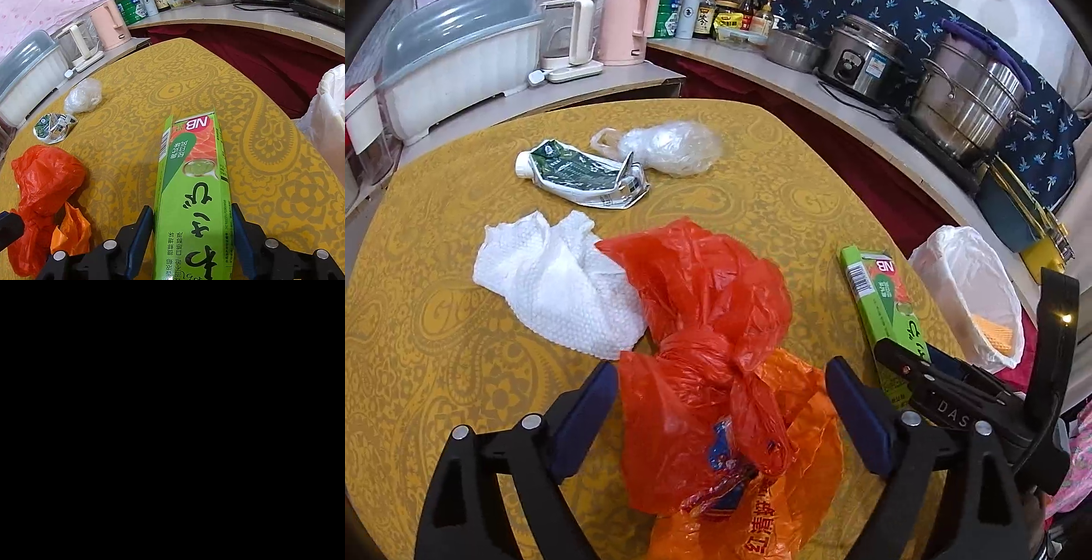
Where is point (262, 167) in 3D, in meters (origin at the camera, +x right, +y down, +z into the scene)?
(0.073, 0.021, 0.132)

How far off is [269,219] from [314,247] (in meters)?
0.043

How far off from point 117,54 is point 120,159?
59.2 cm

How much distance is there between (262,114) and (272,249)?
0.467ft

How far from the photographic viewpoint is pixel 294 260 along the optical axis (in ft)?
0.164

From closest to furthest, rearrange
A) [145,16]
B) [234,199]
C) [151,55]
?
[234,199] < [151,55] < [145,16]

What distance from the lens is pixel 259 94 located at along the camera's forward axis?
19.2 centimetres

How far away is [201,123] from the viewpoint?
0.489ft

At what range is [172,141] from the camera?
14.9 cm

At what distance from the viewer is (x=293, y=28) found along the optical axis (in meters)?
0.269

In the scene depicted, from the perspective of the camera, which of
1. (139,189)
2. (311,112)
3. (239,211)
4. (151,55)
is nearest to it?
(239,211)

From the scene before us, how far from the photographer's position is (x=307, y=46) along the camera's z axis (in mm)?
269

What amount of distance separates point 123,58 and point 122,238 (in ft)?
1.540

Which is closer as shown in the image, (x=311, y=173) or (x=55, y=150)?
(x=311, y=173)

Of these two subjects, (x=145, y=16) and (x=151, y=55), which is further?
(x=145, y=16)

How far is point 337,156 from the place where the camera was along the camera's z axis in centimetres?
11.6

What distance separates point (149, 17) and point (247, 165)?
97.4 cm

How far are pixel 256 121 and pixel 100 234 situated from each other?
0.185m

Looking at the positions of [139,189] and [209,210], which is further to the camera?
[139,189]

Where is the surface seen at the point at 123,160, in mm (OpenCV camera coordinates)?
(-52, 21, 186)

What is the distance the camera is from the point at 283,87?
1.601 feet

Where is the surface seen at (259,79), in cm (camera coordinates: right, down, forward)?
(29.1, -21.9, 54.3)

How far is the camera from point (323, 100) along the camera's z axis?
0.462 ft
